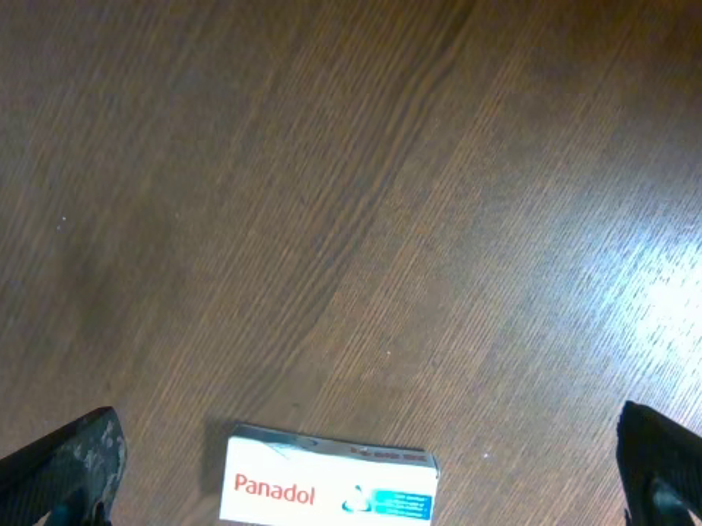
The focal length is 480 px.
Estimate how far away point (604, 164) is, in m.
0.279
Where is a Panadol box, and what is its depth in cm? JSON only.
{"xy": [303, 479], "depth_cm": 26.7}
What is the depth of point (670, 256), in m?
0.281
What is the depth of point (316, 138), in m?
0.286
